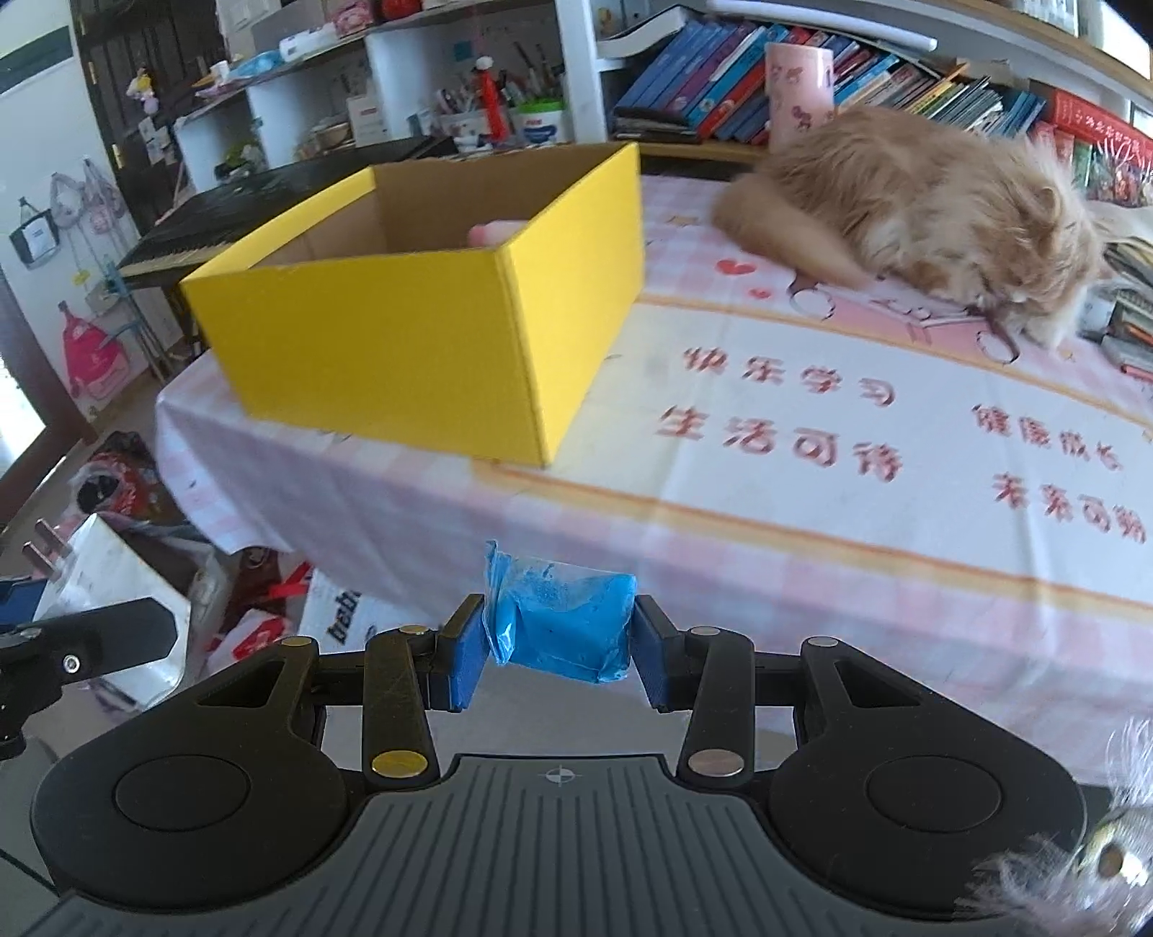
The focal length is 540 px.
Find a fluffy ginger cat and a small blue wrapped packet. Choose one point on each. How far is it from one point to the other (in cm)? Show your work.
Fluffy ginger cat: at (930, 194), depth ≈ 33.1 cm
Small blue wrapped packet: at (570, 631), depth ≈ 12.6 cm
Difference in the image plane ≈ 42.5 cm
Depth difference = 33.1 - 12.6 = 20.5 cm
Straight-line distance = √(difference in the image plane² + depth difference²) = √(42.5² + 20.5²) = 47.2 cm
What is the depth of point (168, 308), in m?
1.986
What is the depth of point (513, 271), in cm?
19.6
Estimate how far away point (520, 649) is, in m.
0.132
